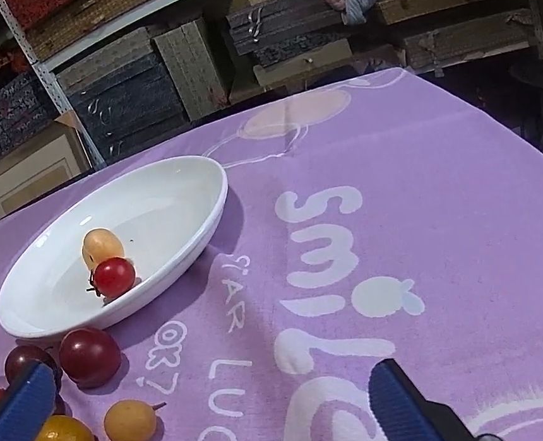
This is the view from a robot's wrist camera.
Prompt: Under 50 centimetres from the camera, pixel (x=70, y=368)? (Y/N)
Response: Y

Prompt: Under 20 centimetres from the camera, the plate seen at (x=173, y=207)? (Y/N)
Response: N

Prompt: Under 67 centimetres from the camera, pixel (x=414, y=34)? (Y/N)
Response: N

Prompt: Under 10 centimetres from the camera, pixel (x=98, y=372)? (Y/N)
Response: N

